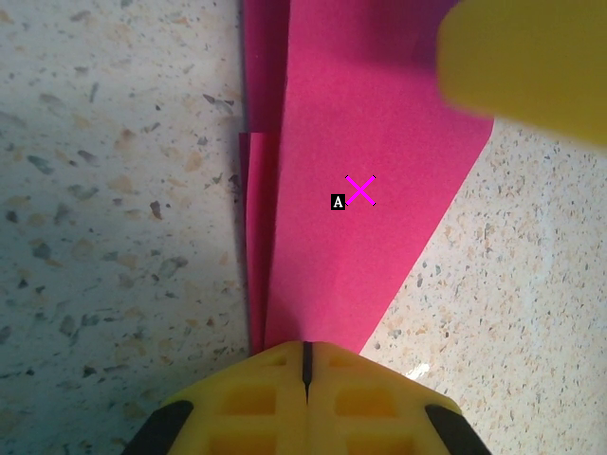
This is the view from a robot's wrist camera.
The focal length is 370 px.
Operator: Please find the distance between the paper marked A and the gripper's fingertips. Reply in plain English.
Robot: The distance separating the paper marked A from the fingertips is 4.7 centimeters.
